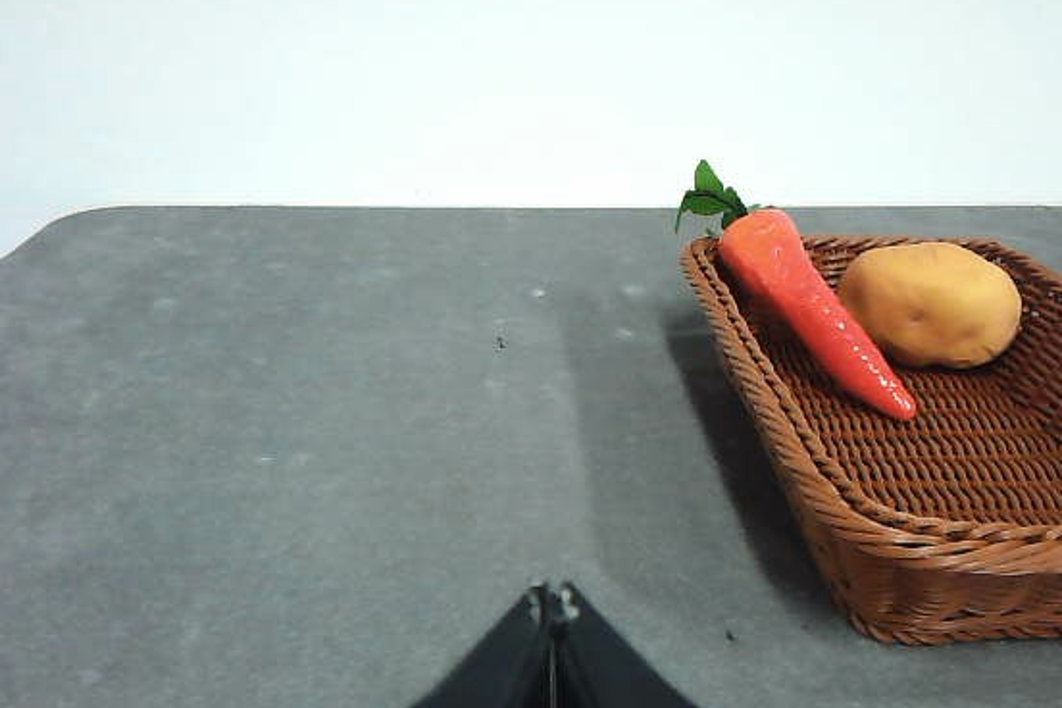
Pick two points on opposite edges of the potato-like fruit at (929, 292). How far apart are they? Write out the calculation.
True size ~ 6.3 cm
Endpoints: (929, 243), (929, 364)
Size in pixels = 364 - 243 = 121 px
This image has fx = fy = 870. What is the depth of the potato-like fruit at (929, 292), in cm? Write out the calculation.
Depth = focal length * true size / size in pixels = 870 * 6.3 / 121 = 45.3 cm
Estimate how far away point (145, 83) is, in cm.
66.9
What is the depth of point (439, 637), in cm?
30.1
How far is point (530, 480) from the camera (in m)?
0.387
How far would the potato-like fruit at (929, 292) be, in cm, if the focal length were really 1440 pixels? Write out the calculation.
Depth = focal length * true size / size in pixels = 1440 * 6.3 / 121 = 75.0 cm
